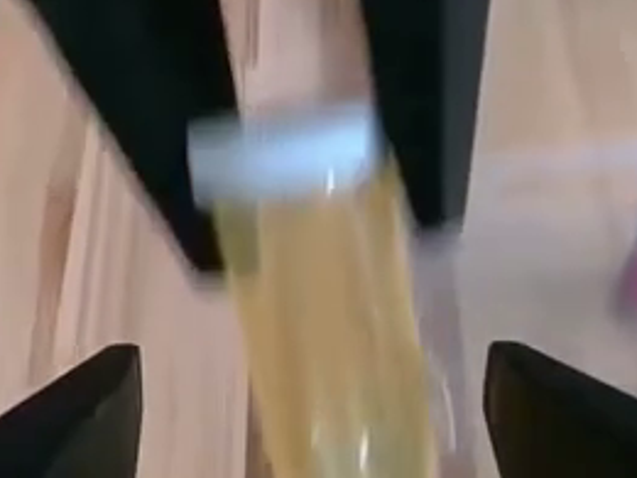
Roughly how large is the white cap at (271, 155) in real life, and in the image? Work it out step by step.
Physical span ~ 2.4 cm
Endpoints: (189, 165), (381, 143)
Apparent span = sqrt((381 - 189)**2 + (165 - 143)**2) = 193 px
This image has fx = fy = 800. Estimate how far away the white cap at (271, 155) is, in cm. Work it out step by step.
Distance from the camera = focal length * physical span / apparent span = 800 * 2.4 / 193 = 9.9 cm
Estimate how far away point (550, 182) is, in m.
0.347
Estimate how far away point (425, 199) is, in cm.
10.1
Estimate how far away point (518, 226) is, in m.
0.339
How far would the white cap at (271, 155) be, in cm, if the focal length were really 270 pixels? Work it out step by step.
Distance from the camera = focal length * physical span / apparent span = 270 * 2.4 / 193 = 3.4 cm
